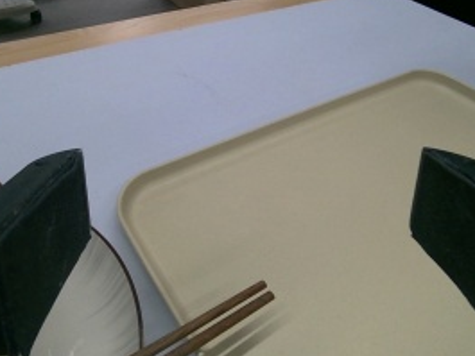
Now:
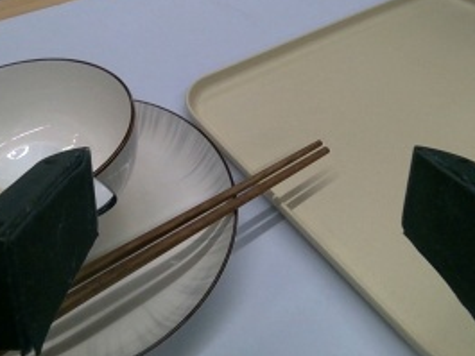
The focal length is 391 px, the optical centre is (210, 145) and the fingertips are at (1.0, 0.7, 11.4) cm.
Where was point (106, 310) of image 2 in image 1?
out of view
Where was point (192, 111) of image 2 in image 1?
[122, 218]
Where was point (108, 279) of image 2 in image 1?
out of view
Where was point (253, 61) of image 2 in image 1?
[208, 153]
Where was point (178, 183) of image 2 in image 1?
[80, 323]
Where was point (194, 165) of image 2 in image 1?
[105, 300]
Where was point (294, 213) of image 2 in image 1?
out of view
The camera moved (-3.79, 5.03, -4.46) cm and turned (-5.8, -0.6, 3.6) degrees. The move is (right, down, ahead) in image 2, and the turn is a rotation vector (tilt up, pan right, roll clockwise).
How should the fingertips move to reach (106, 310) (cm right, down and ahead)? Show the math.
Same point in image 1: out of view, so can't triangulate
Depth ≈ 20.1 cm
Right of the camera = (x - centre x) · depth / focal length = (106 - 210) · 20.1 / 391 = -5.3 cm
Down from the camera = (y - centre y) · depth / focal length = (310 - 145) · 20.1 / 391 = 8.5 cm
From the fingertips = (right, down, depth) - fingertips = (-5.3, 8.5, 20.1) - (1.0, 0.7, 11.4) = (-6.3, 7.8, 8.7) cm
If I closed now, would that point be between the fingertips? no
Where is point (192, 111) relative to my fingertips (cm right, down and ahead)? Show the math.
Same point in image 1: (122, 218)
Lens distortion: small
Corrected for the turn = (122, 218) rotated by (5.8, 0.6, -3.6) degrees = (131, 183)
Shift in y = 183 - 111 = 72 px
Pixels from centre = 183 - 145 = 38 px
Depth = (focal length · move down - pixels from centre · move ahead) / shift = (391 · 5.03 - 38 · (-4.46)) / 72 = (1966.73 - (-169.48)) / 72 = 2136.21 / 72 = 29.7 cm
Right of the camera = (x - centre x) · depth / focal length = (192 - 210) · 29.7 / 391 = -1.4 cm
Down from the camera = (y - centre y) · depth / focal length = (111 - 145) · 29.7 / 391 = -2.6 cm
From the fingertips = (right, down, depth) - fingertips = (-1.4, -2.6, 29.7) - (1.0, 0.7, 11.4) = (-2.4, -3.3, 18.3) cm
If I closed now, would that point be between the fingertips? no
